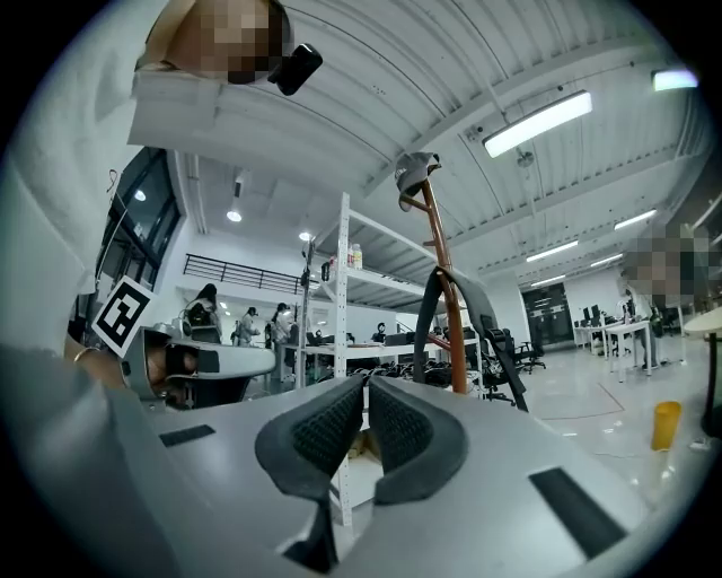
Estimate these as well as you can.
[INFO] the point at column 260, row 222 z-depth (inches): 179
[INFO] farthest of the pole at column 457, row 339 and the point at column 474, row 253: point at column 474, row 253
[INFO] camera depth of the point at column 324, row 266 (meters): 1.24
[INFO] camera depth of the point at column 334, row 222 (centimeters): 115
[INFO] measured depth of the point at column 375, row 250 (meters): 1.49
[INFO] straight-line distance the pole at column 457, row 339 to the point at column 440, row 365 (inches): 66
